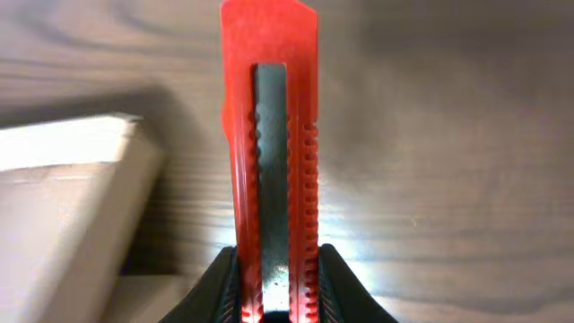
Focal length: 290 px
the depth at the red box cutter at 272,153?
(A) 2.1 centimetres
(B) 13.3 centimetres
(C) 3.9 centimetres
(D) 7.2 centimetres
D

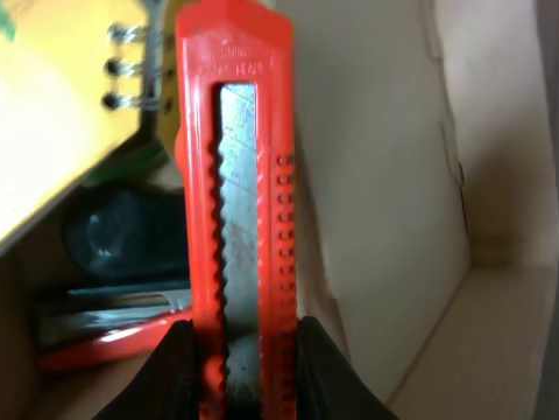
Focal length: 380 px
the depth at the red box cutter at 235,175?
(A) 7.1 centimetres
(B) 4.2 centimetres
A

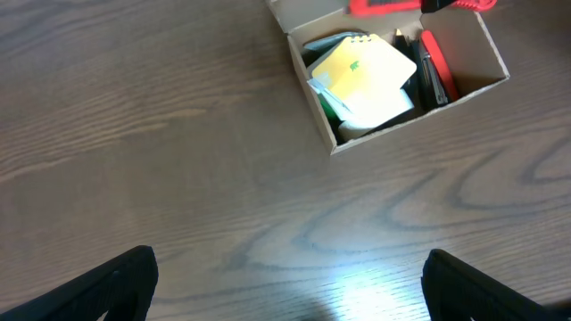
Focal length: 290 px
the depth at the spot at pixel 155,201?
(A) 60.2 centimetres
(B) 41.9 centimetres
B

